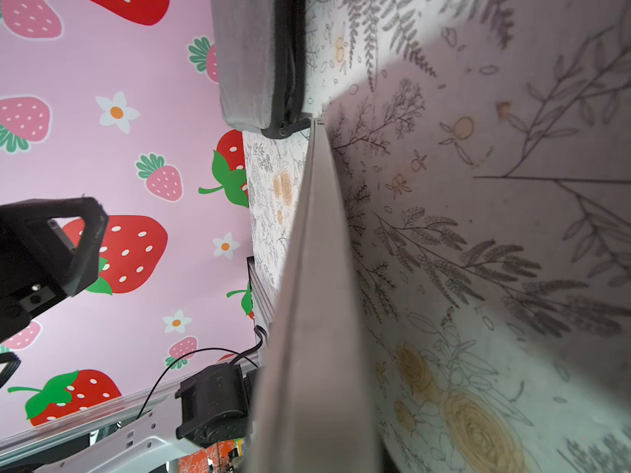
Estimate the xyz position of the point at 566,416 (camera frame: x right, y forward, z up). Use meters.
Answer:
(0.083, 0.088, -0.055)

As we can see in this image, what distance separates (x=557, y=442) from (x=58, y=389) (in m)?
0.846

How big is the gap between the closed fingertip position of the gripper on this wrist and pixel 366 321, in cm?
10.6

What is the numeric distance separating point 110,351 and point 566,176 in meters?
0.794

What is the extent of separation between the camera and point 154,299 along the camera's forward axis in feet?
1.990

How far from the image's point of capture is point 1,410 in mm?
548

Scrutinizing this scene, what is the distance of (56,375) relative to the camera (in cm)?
57.0

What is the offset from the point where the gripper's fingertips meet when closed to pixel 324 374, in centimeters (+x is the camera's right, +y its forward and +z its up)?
(0.3, 0.4, 0.1)

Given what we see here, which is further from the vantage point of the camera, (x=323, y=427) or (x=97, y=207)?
(x=97, y=207)

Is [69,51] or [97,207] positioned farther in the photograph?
[69,51]

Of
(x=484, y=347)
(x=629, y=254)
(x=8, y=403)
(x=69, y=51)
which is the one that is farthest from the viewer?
(x=8, y=403)

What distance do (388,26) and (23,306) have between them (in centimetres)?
26.2

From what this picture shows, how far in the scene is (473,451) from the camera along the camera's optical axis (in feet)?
0.411

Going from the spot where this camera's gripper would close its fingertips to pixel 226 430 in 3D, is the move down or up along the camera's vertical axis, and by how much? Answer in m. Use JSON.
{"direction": "down", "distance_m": 0.176}

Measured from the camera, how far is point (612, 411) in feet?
0.255

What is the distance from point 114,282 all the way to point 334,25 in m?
0.623

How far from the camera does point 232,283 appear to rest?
0.680m

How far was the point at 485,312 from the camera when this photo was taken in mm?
108

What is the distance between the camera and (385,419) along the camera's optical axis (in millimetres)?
192

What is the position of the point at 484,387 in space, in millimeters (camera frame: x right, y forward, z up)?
(72, 114, -60)

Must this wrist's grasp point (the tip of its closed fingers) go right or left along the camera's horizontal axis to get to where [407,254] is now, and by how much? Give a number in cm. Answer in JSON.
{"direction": "right", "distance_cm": 4.9}

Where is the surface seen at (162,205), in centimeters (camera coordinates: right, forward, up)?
(-31.8, 54.9, 6.0)

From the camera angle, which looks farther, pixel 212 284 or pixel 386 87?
pixel 212 284

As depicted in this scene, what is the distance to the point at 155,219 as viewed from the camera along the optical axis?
552 millimetres

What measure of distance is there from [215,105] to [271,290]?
0.362 metres

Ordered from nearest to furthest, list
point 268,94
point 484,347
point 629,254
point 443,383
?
point 629,254
point 484,347
point 443,383
point 268,94

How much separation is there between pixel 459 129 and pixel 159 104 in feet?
1.815
